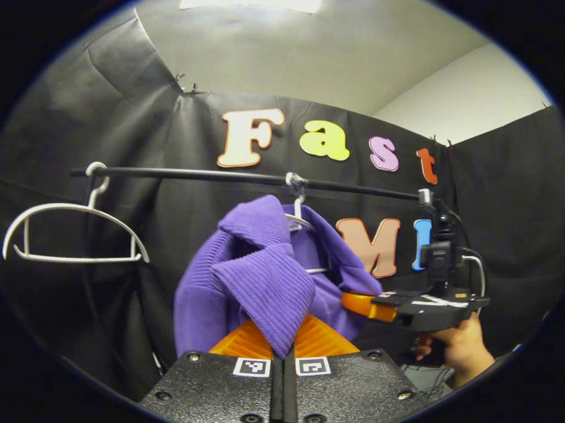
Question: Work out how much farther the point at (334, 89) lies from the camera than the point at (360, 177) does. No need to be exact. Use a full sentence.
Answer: Seen from the camera, the point at (334, 89) lies further off than the point at (360, 177) by about 0.96 m.

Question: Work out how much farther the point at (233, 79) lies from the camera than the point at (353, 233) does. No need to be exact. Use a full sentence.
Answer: Seen from the camera, the point at (233, 79) lies further off than the point at (353, 233) by about 0.99 m.

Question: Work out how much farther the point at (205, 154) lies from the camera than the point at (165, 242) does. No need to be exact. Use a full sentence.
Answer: Seen from the camera, the point at (205, 154) lies further off than the point at (165, 242) by about 0.12 m.

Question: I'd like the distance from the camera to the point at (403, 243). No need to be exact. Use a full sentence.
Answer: From where the picture was taken, the point at (403, 243) is about 0.74 m away.

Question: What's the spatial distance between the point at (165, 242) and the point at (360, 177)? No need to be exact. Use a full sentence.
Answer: Between the point at (165, 242) and the point at (360, 177), the distance is 0.80 m.

